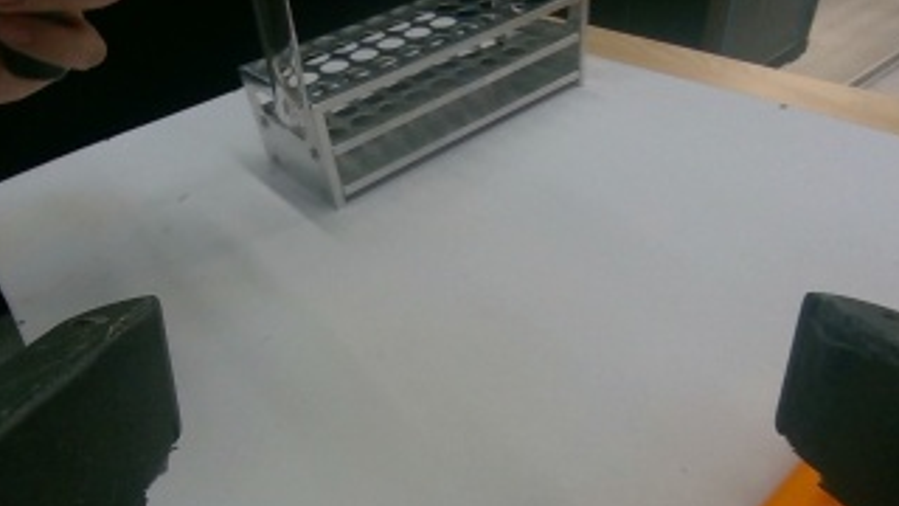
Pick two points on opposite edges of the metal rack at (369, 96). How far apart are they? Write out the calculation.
Real size ≈ 23.4 cm
Opposite edges: (248, 96), (555, 92)
Apparent size = √((555 - 248)² + (96 - 92)²) = 307 px
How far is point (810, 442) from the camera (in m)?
0.08
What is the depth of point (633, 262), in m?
0.33
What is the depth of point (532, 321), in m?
0.31
